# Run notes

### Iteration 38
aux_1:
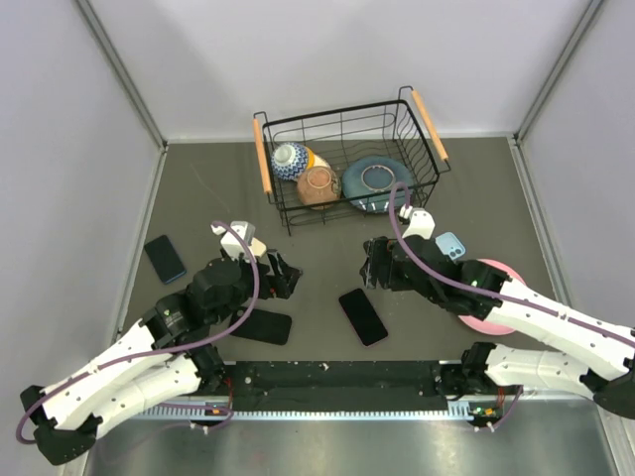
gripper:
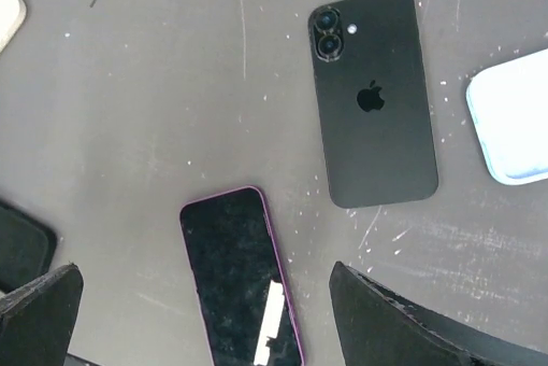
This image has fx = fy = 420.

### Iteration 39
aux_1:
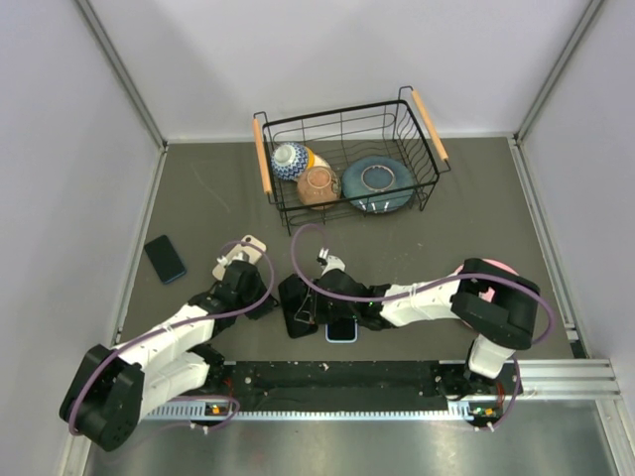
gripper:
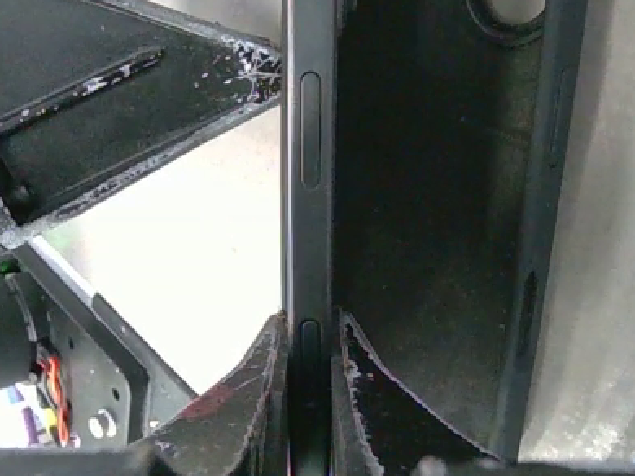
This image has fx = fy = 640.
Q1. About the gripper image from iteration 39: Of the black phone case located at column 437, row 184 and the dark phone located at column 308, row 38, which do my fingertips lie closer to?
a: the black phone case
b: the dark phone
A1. a

